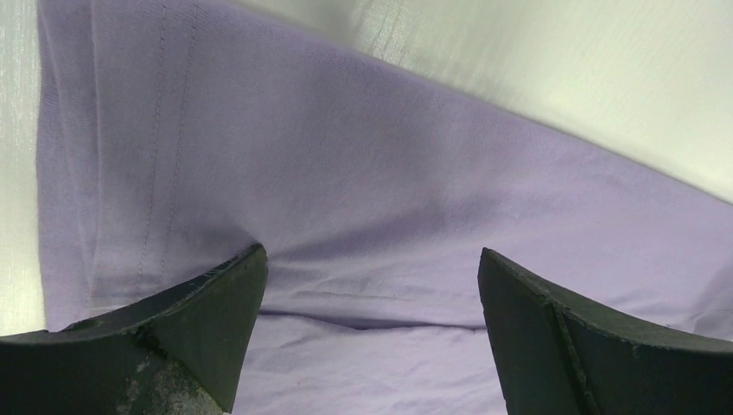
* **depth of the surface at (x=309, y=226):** 15.0 centimeters
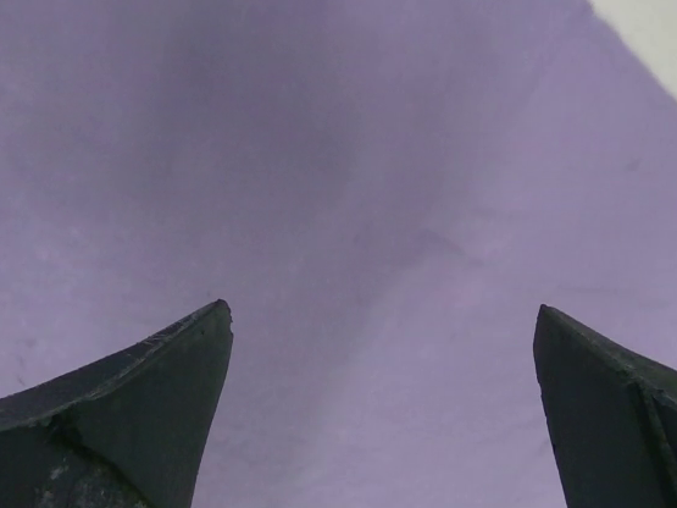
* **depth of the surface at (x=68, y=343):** 19.1 centimeters
